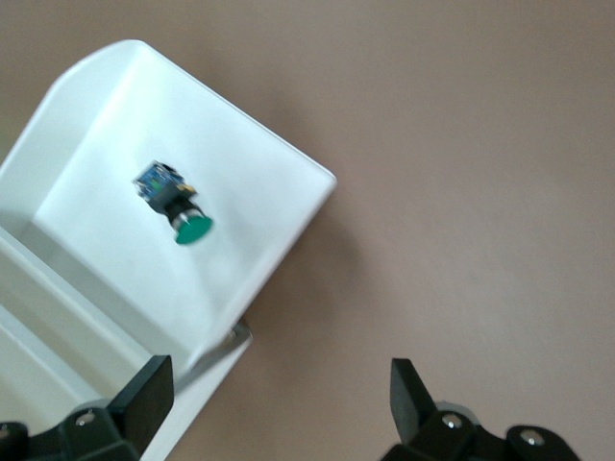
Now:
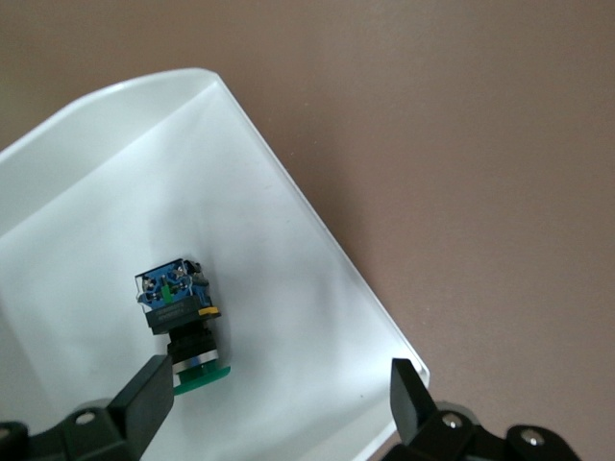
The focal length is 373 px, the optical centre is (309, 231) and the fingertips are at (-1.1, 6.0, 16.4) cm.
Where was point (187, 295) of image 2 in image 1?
[169, 181]
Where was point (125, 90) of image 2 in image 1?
[84, 67]
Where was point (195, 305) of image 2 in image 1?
[175, 186]
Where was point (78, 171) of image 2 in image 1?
[76, 136]
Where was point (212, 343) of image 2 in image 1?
[194, 207]
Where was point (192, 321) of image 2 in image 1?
[177, 196]
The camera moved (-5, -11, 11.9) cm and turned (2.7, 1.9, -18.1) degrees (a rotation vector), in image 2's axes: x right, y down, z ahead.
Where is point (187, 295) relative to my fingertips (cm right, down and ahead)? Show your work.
In image 1: (169, 181)
Lens distortion: small
With the camera's turn undone = (169, 181) rotated by (-2.7, -1.9, 18.1) degrees = (176, 155)
Parallax in y = 155 - 295 = -140 px
Pixels from centre = 155 - 231 = -76 px
Depth = (focal length * move down - pixels from centre * move ahead) / parallax = (373 * (-11) - (-76) * 11.9) / (-140) = (-4103 - (-904.4)) / (-140) = -3198.6 / (-140) = 22.8 cm
Right of the camera = (x - centre x) * depth / focal length = (187 - 309) * 22.8 / 373 = -7.5 cm
Down from the camera = (y - centre y) * depth / focal length = (295 - 231) * 22.8 / 373 = 3.9 cm
Offset = (right, down, depth) - fingertips = (-7.5, 3.9, 22.8) - (-1.1, 6.0, 16.4) = (-6.4, -2.1, 6.4) cm
Between the fingers? no
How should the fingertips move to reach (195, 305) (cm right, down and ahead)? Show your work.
In image 1: (175, 186)
Lens distortion: small
With the camera's turn undone = (175, 186) rotated by (-2.7, -1.9, 18.1) degrees = (180, 162)
Parallax in y = 162 - 305 = -143 px
Pixels from centre = 162 - 231 = -69 px
Depth = (focal length * move down - pixels from centre * move ahead) / parallax = (373 * (-11) - (-69) * 11.9) / (-143) = (-4103 - (-821.1)) / (-143) = -3281.9 / (-143) = 23.0 cm
Right of the camera = (x - centre x) * depth / focal length = (195 - 309) * 23.0 / 373 = -7.0 cm
Down from the camera = (y - centre y) * depth / focal length = (305 - 231) * 23.0 / 373 = 4.6 cm
Offset = (right, down, depth) - fingertips = (-7.0, 4.6, 23.0) - (-1.1, 6.0, 16.4) = (-5.9, -1.4, 6.6) cm
Between the fingers? no
